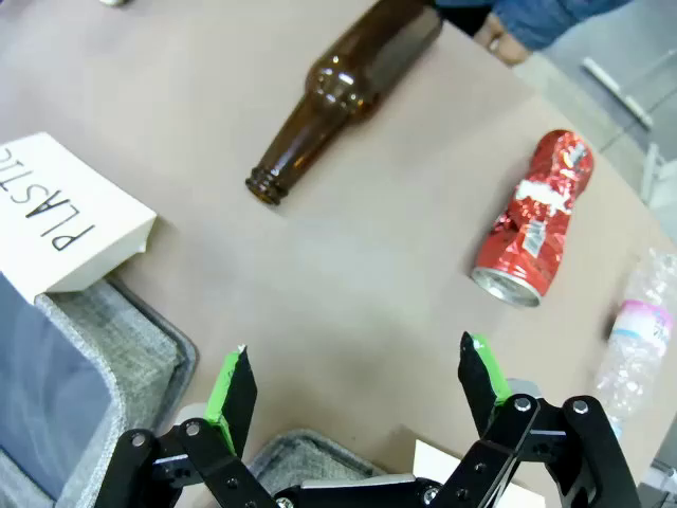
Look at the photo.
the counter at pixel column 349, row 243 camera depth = 10.1 inches
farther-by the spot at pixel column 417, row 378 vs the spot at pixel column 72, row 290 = 3.4 inches
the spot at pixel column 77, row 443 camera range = 8.4 inches
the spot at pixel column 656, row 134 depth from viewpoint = 51.3 inches
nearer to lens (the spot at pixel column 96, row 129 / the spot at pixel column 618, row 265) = the spot at pixel column 96, row 129
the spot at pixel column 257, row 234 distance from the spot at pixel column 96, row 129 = 6.2 inches
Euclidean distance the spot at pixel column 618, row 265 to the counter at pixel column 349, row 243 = 9.8 inches
